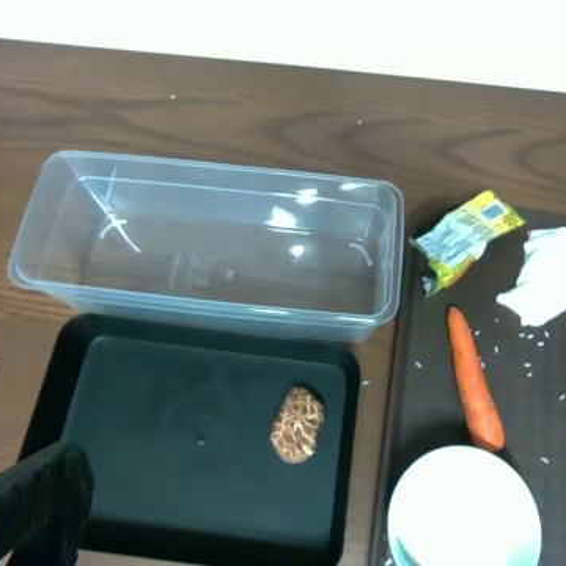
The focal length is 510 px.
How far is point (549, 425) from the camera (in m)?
0.47
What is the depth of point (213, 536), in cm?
42.5
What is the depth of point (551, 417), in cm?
47.3
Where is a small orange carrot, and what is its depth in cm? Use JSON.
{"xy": [485, 425], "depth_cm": 44.3}
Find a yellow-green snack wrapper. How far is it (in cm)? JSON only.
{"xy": [485, 219], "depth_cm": 50.7}
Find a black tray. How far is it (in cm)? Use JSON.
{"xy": [161, 393], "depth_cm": 46.9}
